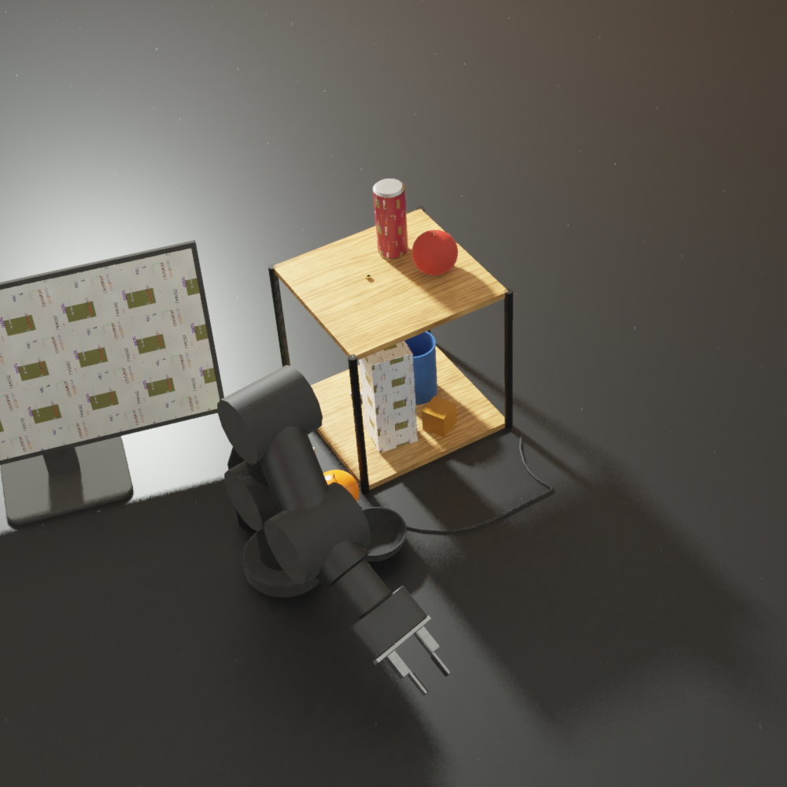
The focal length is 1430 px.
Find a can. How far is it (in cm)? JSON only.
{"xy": [390, 218], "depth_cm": 237.6}
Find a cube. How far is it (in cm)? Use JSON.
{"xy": [439, 416], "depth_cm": 251.4}
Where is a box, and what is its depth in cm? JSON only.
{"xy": [389, 397], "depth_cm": 244.0}
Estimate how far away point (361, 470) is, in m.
2.422
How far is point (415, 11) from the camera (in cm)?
372.0
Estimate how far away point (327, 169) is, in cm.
320.3
